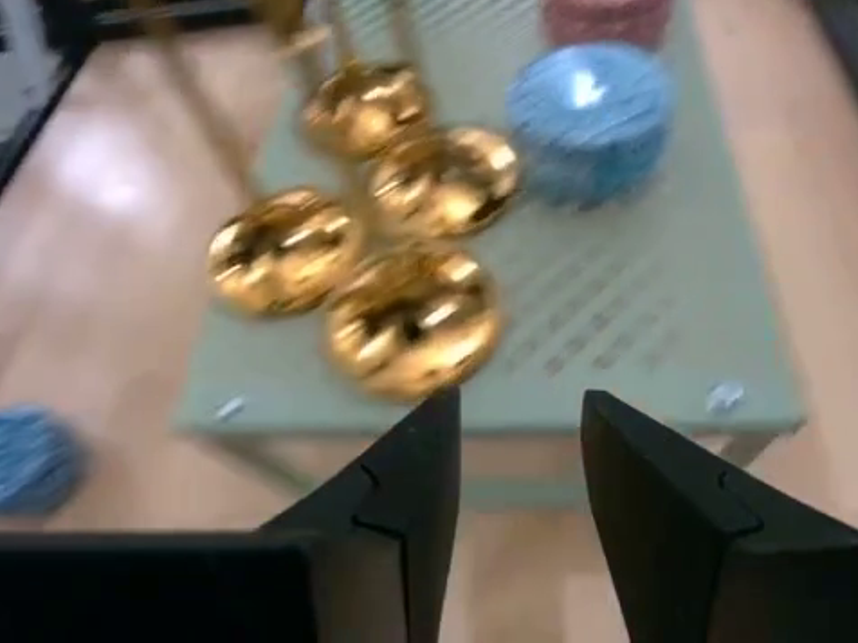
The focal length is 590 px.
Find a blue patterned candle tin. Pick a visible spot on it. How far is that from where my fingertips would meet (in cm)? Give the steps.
Where the fingertips would meet: at (529, 414), depth ≈ 10.9 cm
Blue patterned candle tin: at (593, 92), depth ≈ 21.6 cm
Ahead = object depth - fingertip depth = 21.6 - 10.9 = 10.7 cm
Right of the fingertips ≈ 3.4 cm
Down from the fingertips ≈ -10.1 cm
Total distance = sqrt(ahead^2 + right^2 + down^2) = sqrt(10.7^2 + 3.4^2 + (-10.1)^2) = 15.1 cm
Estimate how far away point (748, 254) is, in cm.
21.6
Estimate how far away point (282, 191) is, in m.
0.248
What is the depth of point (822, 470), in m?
0.299
